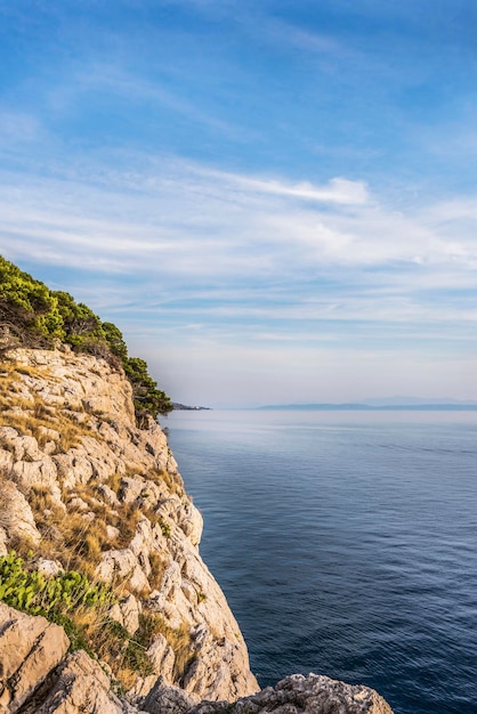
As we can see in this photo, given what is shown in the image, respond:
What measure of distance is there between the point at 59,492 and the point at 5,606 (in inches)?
397

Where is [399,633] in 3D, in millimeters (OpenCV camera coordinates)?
(11662, 19986, 29812)

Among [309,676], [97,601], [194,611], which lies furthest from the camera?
[194,611]

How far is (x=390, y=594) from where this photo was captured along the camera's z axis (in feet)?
118

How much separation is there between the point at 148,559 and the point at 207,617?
13.0ft

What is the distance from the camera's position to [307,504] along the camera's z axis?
66.2 meters

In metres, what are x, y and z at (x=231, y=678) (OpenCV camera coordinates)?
(-0.27, 11.75, 15.09)

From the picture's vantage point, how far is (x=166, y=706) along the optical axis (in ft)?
25.8

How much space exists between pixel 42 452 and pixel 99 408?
34.5ft

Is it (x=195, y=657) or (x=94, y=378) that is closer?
(x=195, y=657)

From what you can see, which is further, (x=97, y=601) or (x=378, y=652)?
(x=378, y=652)

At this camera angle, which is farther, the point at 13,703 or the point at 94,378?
the point at 94,378

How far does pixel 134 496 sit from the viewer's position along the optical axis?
20094 mm

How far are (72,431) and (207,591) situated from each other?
34.6ft

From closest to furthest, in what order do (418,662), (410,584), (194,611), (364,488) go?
(194,611) → (418,662) → (410,584) → (364,488)

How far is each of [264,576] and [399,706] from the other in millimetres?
17630

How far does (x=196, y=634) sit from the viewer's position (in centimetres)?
1527

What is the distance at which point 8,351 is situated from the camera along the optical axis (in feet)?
98.8

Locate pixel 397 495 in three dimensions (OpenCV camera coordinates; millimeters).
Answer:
(28272, 24624, 73312)

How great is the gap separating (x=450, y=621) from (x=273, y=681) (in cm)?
1599

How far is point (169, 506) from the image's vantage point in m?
22.4

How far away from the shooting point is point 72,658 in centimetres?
668

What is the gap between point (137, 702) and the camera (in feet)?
28.0
